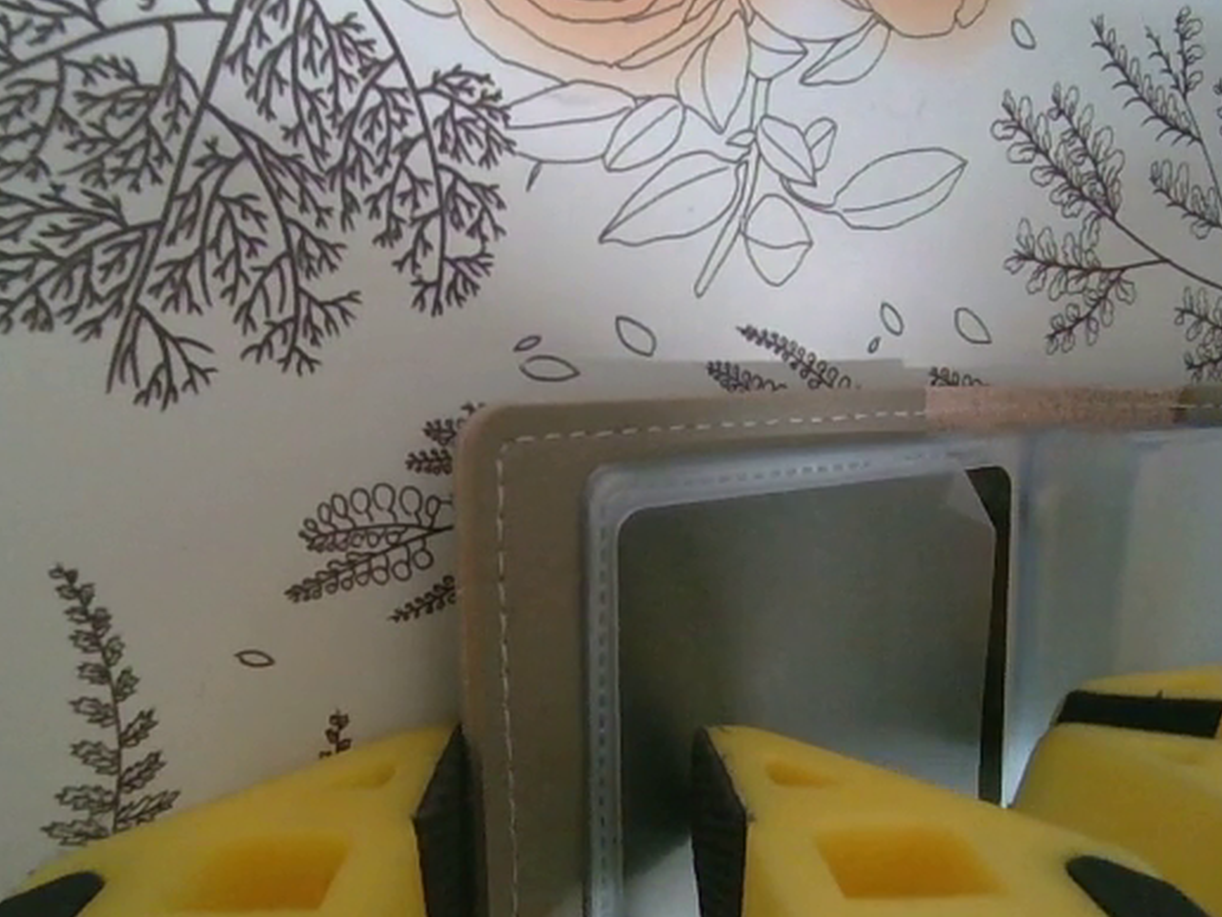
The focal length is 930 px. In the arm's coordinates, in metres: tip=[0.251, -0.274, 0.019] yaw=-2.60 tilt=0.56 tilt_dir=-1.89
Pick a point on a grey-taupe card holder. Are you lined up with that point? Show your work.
Grey-taupe card holder: pixel (865, 572)
Spot straight below the gripper: (582, 768)
Gap right in the image ≈ 0.034 m
Gap up in the image ≈ 0.017 m
Image right, in the arm's axes = (cos(yaw), sin(yaw)) = (cos(-2.60), sin(-2.60)) = (-0.857, -0.516)
Image up, in the arm's axes = (-sin(yaw), cos(yaw)) = (0.516, -0.857)
Move = gap right × image right + gap up × image up = 0.034 × (-0.857, -0.516) + 0.017 × (0.516, -0.857) = (-0.020, -0.032) m
Goal = tip + move = (0.251, -0.274) + (-0.020, -0.032) = (0.231, -0.306) m
Distance to move = √((-0.020)² + (-0.032)²) = 0.038 m
Lined up (within 0.02 m)? 0.038 ≥ 0.02, so no
